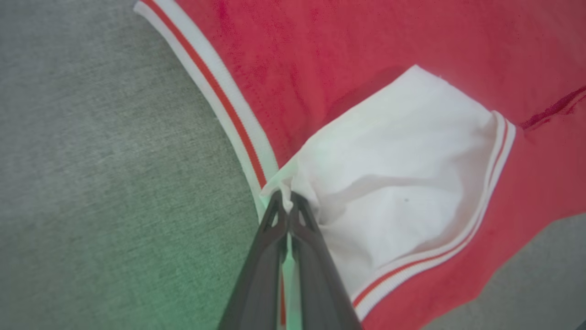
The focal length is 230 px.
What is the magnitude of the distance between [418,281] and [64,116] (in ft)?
0.632

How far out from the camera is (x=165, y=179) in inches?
4.00

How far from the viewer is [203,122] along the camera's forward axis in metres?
0.105

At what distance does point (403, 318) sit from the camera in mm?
124

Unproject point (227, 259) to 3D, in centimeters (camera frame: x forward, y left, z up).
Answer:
(10.7, 3.1, -4.8)

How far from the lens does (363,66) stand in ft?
0.400

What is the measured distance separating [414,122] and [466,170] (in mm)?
44

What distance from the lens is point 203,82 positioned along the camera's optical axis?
9.9cm

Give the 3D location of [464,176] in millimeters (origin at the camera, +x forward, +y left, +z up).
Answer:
(124, -97, -10)

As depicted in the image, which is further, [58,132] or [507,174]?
[507,174]

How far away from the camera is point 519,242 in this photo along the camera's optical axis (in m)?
0.143

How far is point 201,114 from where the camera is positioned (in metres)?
0.105

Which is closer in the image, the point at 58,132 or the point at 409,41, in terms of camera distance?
the point at 58,132

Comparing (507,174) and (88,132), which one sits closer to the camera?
(88,132)

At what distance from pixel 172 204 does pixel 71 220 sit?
0.043 m

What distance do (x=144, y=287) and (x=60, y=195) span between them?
0.055 meters

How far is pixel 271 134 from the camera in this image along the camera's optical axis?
10.8 centimetres

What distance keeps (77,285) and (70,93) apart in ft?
0.278

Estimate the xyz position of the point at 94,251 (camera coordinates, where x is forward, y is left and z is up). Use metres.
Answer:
(0.095, 0.087, -0.041)

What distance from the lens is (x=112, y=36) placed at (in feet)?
0.316

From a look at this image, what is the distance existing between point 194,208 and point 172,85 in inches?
2.27
